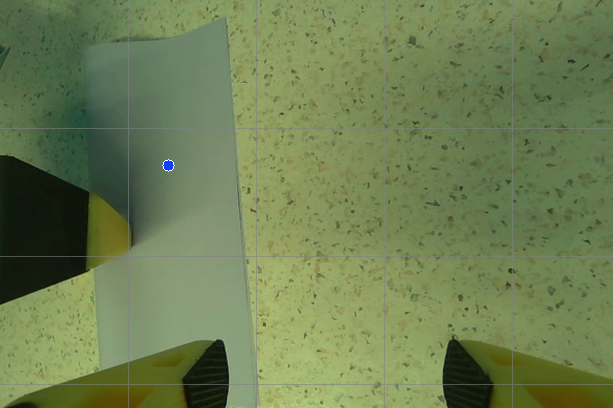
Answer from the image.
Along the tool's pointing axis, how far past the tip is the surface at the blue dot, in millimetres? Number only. 142
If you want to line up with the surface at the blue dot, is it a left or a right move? left
